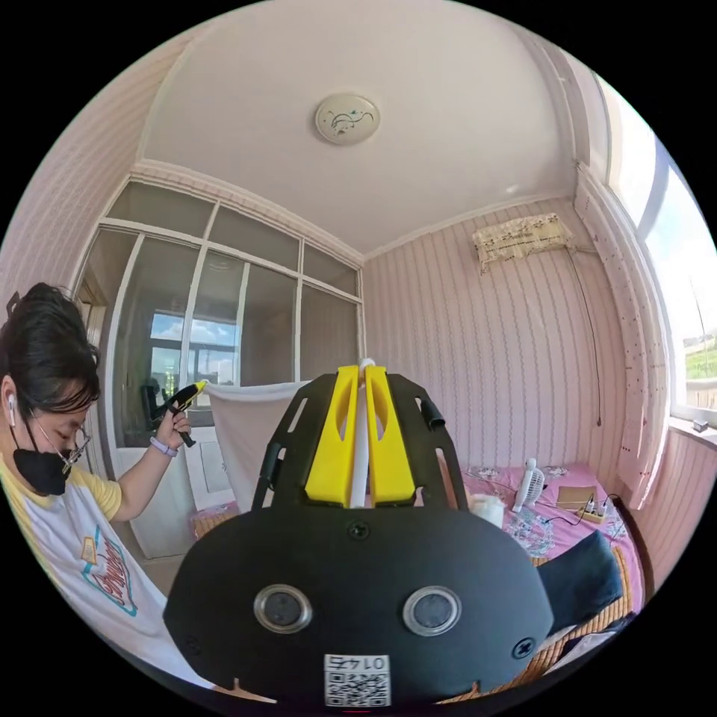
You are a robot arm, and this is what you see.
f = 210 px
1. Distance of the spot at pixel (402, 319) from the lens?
2.23m
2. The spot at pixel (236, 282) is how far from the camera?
1.49m
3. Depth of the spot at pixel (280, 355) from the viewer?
1.78m
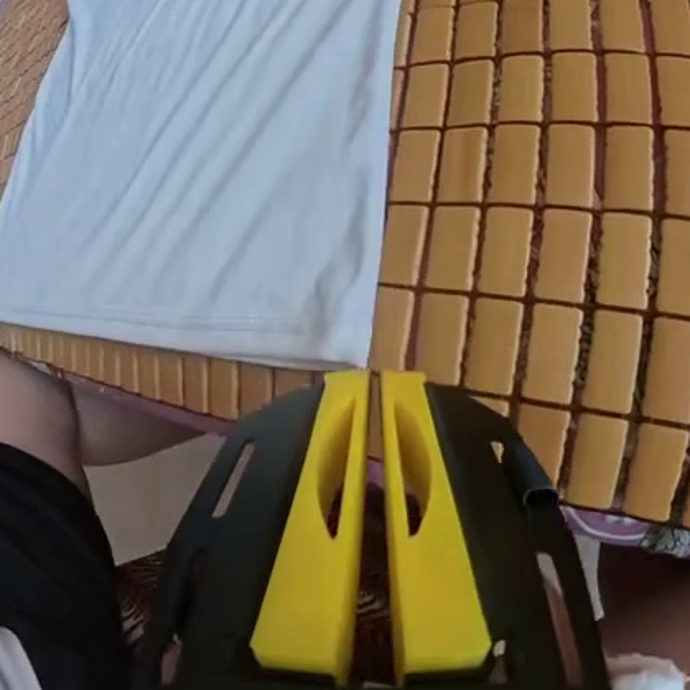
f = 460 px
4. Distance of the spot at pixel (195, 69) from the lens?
0.28m
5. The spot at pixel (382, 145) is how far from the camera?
0.20m
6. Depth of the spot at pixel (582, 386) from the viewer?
0.15m
